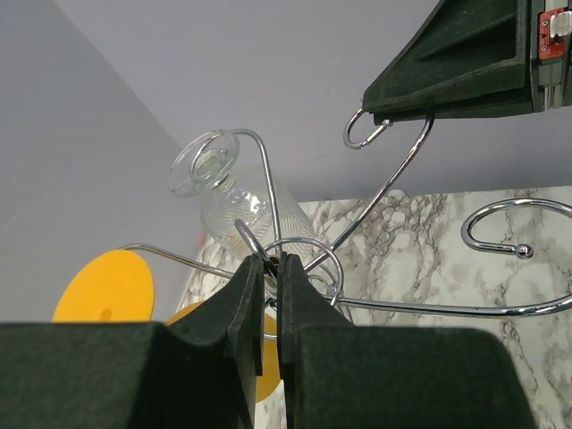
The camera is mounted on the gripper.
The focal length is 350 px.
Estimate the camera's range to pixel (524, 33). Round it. Around 14 centimeters.
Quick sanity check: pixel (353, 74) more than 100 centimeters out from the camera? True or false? False.
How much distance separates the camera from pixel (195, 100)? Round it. Approximately 56 centimeters.
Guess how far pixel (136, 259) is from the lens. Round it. It's about 21 centimeters away.
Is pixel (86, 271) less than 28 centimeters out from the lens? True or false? True.
